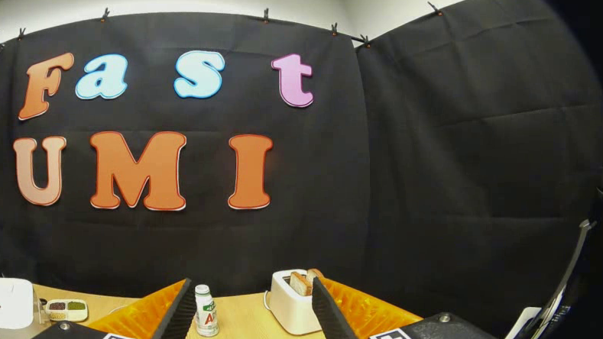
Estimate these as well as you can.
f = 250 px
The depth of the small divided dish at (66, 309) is 36 cm.
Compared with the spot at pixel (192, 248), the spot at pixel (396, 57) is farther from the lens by 20 cm.
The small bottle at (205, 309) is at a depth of 47 cm.
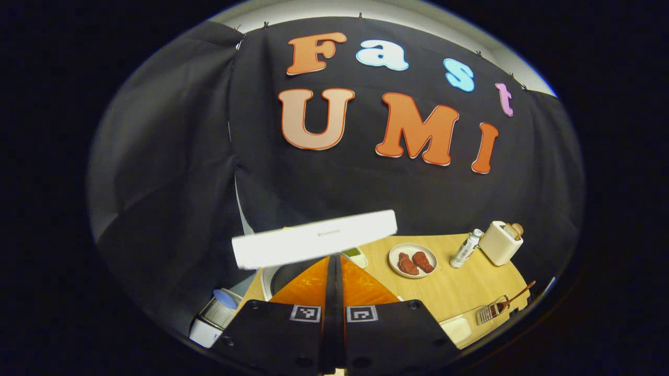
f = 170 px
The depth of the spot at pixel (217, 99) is 49 cm.
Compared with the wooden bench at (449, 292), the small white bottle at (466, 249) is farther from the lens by 11 cm.
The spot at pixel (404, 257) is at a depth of 49 cm.
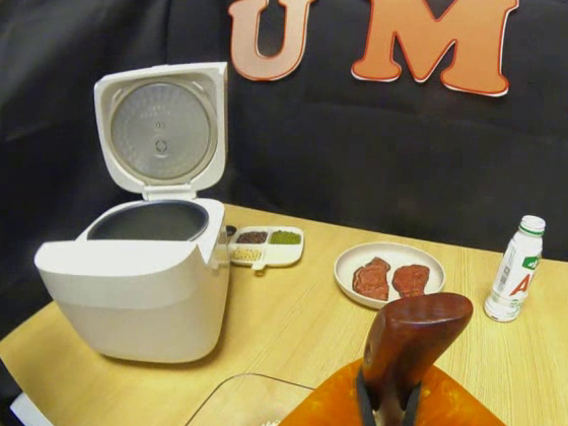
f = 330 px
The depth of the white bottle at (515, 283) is 36 cm.
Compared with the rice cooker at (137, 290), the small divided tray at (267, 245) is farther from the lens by 38 cm.
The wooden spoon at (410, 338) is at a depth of 9 cm.
